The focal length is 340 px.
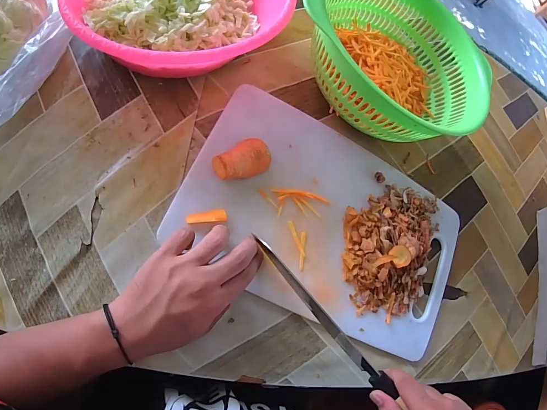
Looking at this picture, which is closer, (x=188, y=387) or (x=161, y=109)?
(x=188, y=387)

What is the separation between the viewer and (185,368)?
0.284 meters

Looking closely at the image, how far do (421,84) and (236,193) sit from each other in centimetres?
28.9

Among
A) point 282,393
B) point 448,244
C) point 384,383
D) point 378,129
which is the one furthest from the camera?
point 282,393

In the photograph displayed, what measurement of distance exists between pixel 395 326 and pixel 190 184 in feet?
0.890

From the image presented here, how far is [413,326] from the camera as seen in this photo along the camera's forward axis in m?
0.359

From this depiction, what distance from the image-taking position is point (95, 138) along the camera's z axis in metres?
0.307

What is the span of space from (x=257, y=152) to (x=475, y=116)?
0.806 feet

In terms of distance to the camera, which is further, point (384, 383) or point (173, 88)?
point (173, 88)

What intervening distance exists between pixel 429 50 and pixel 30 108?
50.1cm

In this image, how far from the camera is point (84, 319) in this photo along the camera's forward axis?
0.226 metres

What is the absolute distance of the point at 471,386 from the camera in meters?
0.637

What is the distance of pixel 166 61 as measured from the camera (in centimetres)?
25.5

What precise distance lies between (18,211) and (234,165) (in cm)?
22.2

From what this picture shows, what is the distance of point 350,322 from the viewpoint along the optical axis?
1.109ft

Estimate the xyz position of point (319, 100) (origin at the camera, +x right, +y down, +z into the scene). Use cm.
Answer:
(5.6, -12.5, 39.2)

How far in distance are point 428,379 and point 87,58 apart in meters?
0.568

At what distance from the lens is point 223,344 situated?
300 mm

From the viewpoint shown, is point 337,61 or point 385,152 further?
point 385,152

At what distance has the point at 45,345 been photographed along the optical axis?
0.683 ft

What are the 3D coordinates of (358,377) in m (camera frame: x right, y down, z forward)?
(0.099, 0.190, 0.337)

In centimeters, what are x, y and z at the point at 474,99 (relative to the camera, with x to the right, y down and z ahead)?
(24.1, -12.5, 34.0)

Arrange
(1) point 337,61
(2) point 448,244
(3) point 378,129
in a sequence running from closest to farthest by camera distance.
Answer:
(1) point 337,61, (3) point 378,129, (2) point 448,244
